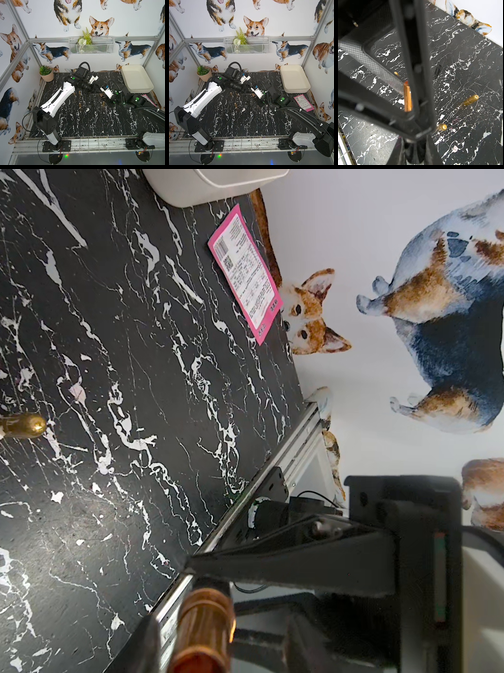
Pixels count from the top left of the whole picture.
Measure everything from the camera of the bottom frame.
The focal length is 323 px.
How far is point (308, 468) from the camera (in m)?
0.692
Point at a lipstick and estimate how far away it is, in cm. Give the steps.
Location: (202, 648)
Edge pixels: (172, 652), (230, 655)
Apparent span = sqrt((230 - 172)**2 + (655 - 652)**2) = 58 px
True span ~ 1.7 cm
Distance = focal length * true span / apparent span = 323 * 1.7 / 58 = 9.5 cm
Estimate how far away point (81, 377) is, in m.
0.330
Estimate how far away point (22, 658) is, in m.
0.295
